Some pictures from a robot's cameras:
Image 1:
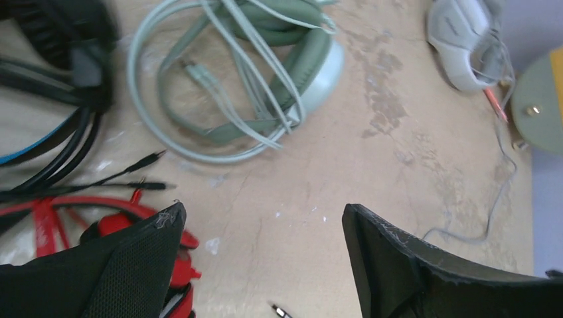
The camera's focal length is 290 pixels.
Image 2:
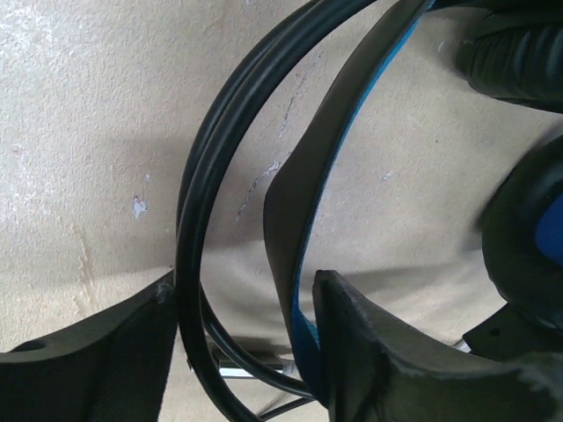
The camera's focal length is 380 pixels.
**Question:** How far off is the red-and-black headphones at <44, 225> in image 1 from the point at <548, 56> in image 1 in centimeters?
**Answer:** Roughly 84.4 cm.

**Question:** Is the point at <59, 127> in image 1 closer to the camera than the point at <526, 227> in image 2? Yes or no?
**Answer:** No.

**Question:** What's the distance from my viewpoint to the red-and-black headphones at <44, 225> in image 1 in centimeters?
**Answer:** Roughly 19.8 cm.

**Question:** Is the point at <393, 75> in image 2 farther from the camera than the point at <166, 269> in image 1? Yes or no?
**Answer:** Yes.

